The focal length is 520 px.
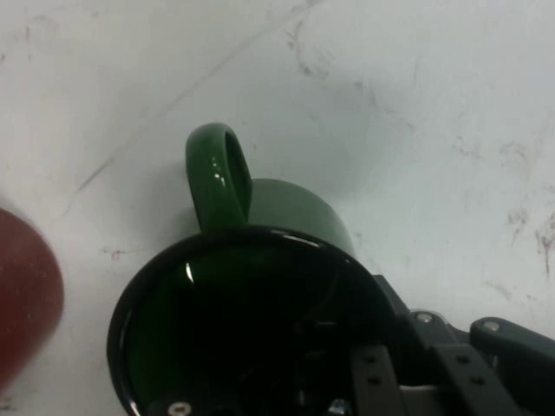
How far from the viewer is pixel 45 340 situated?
0.828 ft

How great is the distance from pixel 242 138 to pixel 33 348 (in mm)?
135

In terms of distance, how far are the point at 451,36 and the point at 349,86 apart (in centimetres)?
4.6

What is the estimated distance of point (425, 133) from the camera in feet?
0.76

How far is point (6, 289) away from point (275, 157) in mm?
123

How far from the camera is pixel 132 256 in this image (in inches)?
9.80

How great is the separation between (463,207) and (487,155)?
25 mm

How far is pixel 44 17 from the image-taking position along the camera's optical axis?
8.57 inches

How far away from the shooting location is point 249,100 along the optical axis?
0.23m

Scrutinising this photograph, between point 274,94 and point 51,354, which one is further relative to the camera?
point 51,354

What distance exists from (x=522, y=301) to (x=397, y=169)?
90mm

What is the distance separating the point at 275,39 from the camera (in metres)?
0.22

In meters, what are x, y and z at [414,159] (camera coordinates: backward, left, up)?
(-0.234, -0.061, 0.021)

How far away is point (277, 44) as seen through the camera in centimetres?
22.0

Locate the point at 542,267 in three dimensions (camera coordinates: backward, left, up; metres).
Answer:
(-0.248, -0.124, -0.028)

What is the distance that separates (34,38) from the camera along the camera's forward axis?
0.722 ft

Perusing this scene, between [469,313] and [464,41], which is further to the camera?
[469,313]

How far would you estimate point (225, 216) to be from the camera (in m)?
0.14

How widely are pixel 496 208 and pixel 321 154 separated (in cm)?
8.4

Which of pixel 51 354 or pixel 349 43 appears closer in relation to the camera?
pixel 349 43

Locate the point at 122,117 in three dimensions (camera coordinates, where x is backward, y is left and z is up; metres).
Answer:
(-0.229, 0.068, 0.039)
